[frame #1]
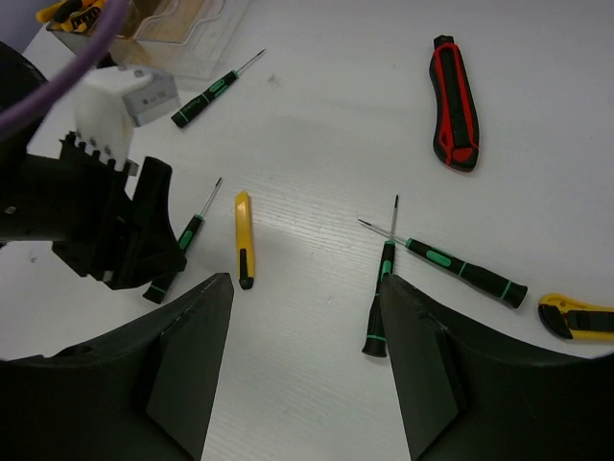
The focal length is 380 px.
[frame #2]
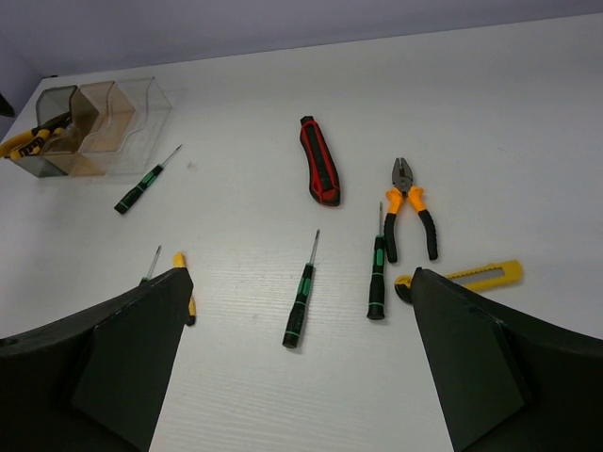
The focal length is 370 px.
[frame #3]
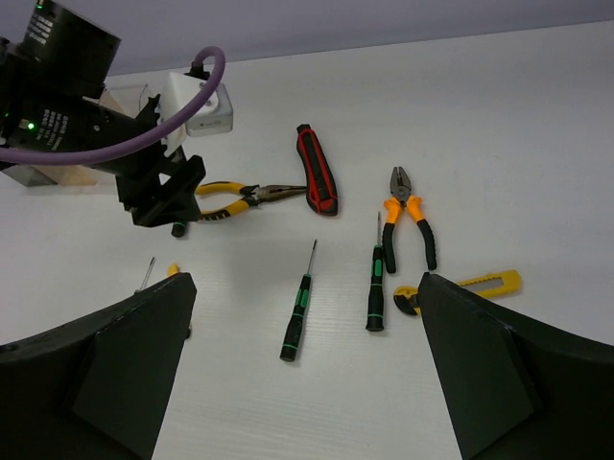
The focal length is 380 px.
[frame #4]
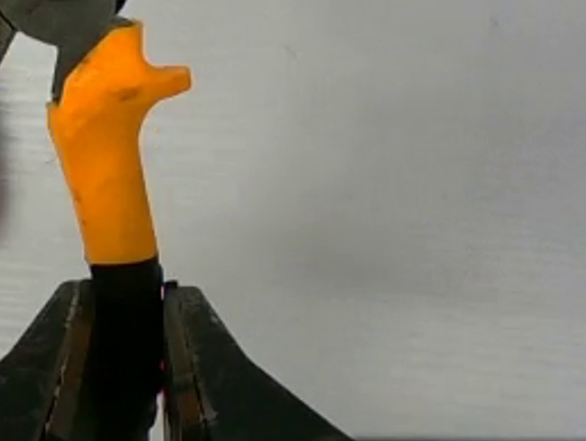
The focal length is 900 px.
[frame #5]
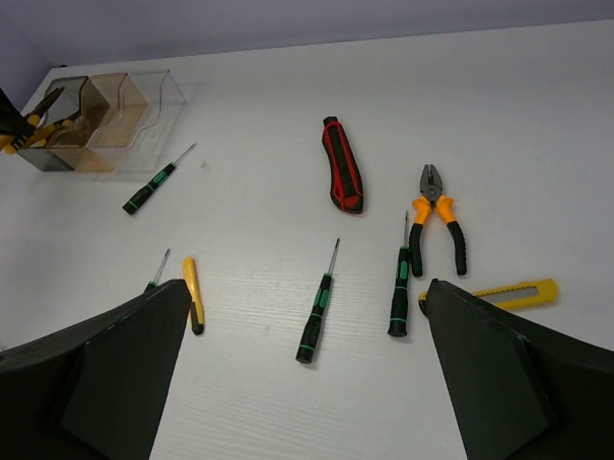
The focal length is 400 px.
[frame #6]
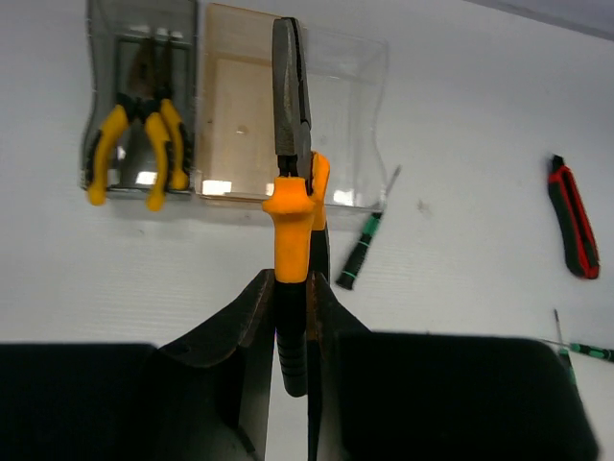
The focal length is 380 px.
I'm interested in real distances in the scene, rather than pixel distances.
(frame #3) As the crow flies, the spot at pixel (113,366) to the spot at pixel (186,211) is 329 millimetres.
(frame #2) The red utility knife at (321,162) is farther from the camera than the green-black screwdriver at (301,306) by 79 millimetres.
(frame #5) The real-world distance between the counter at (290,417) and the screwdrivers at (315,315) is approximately 100 millimetres.
